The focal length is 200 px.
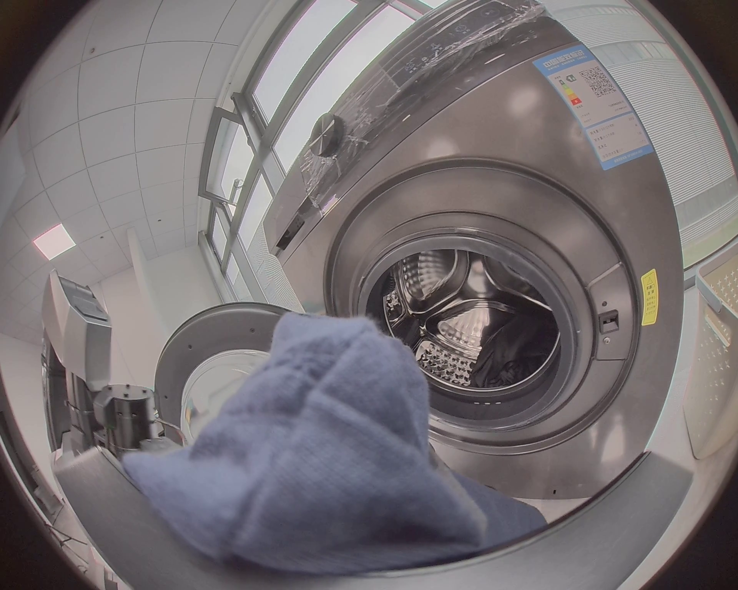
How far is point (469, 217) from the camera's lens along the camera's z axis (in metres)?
0.177

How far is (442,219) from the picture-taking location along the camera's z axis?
19.5 cm

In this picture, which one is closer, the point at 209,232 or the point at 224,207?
the point at 224,207

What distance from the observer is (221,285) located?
113.95 inches

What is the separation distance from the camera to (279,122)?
3.801ft

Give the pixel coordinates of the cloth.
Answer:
(322, 454)

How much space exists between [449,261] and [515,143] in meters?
0.373

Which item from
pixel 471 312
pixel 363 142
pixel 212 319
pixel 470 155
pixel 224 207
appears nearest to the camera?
pixel 470 155

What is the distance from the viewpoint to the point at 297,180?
284 millimetres

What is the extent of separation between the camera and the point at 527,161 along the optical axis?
11.8 cm

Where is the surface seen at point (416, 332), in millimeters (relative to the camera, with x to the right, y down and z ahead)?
(146, 117, 608)

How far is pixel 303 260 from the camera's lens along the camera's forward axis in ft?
1.182

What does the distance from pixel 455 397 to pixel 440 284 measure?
29.2cm

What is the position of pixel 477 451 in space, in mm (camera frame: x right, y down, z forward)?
(199, 289, 282)

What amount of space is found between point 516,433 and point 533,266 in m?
0.261

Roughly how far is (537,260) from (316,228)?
293mm

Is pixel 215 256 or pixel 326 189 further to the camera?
pixel 215 256

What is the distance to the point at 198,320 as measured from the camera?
0.938 feet
